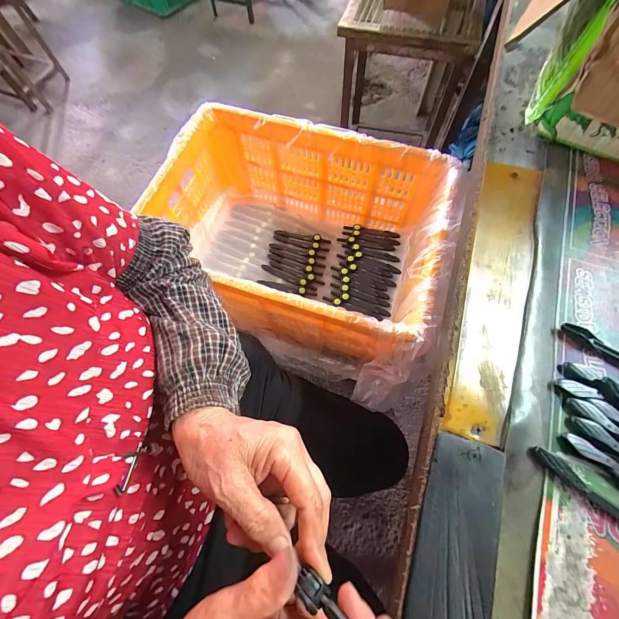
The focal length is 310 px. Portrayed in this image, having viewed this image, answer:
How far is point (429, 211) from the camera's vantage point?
1.735ft

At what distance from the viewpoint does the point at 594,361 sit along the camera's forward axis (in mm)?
258

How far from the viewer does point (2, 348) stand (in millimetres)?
164

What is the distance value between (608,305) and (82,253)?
1.427ft

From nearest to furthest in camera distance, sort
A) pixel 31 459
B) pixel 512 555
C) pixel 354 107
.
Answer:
1. pixel 31 459
2. pixel 512 555
3. pixel 354 107

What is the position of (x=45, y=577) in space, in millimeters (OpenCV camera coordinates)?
(-145, 147, 168)

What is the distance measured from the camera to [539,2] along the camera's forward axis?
1.126 feet

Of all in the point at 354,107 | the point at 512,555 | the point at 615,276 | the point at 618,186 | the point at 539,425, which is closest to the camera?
the point at 512,555

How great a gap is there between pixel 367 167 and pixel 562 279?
41.0 cm

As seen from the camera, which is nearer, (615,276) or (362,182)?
(615,276)

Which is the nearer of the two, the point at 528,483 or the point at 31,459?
the point at 31,459

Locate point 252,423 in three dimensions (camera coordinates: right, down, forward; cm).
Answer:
(-4.0, 8.0, 21.6)

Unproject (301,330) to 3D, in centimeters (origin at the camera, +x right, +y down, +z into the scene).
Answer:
(-1.5, 3.8, 57.4)

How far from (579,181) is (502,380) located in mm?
240

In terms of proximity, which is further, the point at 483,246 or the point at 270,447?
the point at 483,246

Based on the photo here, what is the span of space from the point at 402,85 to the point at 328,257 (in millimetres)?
1200

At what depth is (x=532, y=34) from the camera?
399mm

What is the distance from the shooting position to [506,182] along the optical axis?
0.328 meters

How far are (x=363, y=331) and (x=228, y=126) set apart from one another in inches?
21.36

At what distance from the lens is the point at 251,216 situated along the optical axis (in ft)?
2.527

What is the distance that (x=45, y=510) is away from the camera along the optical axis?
6.90 inches

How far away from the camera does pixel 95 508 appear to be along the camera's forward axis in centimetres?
20.1

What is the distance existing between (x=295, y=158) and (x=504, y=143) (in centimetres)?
40.6
